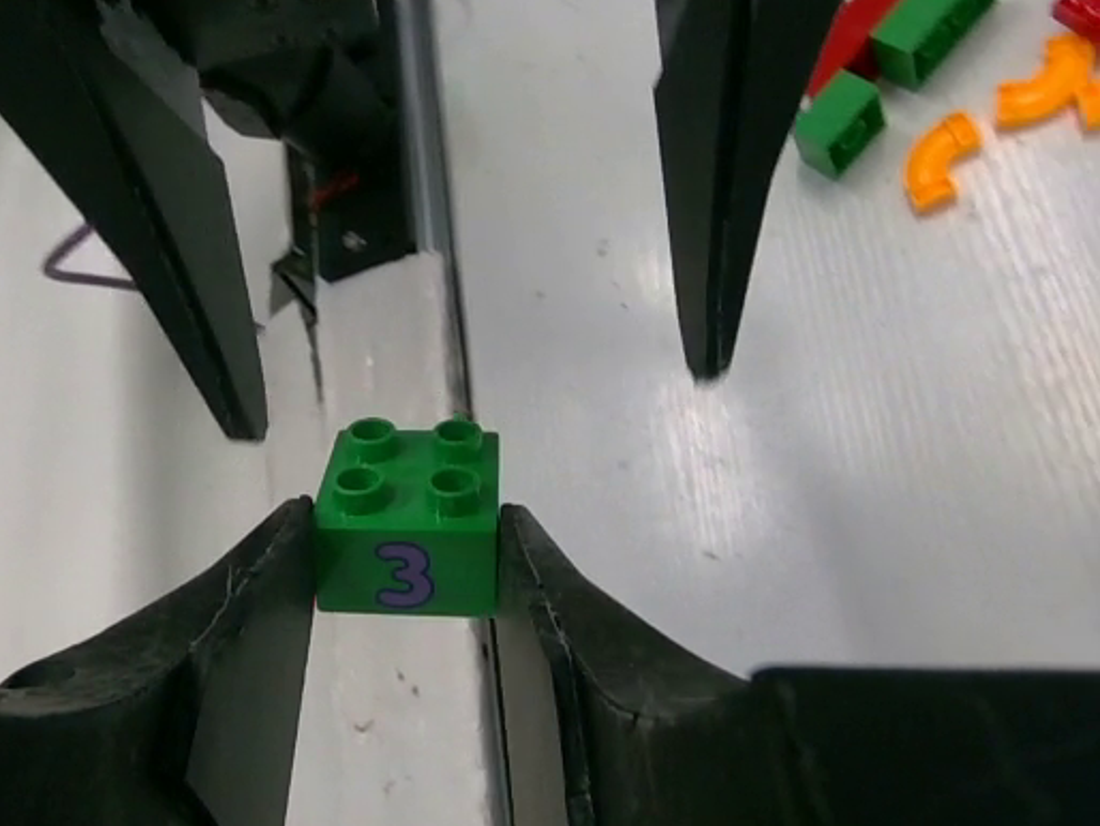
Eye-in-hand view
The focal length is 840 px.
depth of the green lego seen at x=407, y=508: 137mm
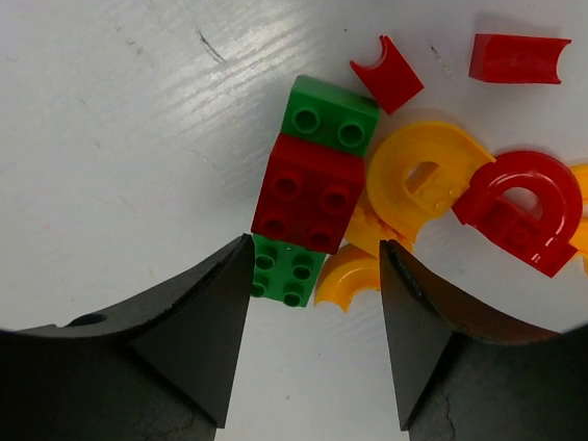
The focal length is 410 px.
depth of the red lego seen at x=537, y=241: 162mm
